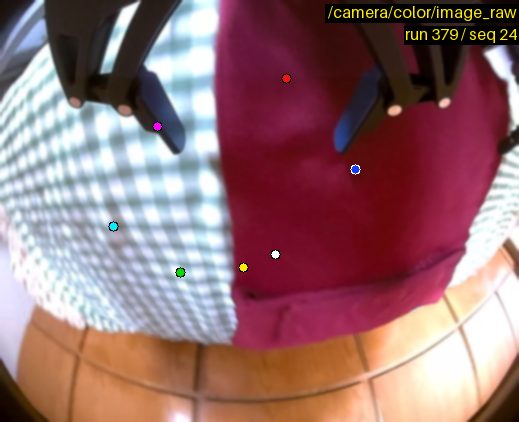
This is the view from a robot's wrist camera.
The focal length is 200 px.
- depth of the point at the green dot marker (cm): 21.6
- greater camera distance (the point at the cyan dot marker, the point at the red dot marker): point at the cyan dot marker
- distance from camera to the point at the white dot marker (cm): 19.1
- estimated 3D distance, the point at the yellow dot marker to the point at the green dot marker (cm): 7.9
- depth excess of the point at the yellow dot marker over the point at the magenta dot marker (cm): 12.0
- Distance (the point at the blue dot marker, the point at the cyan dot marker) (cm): 24.2
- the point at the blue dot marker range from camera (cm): 14.6
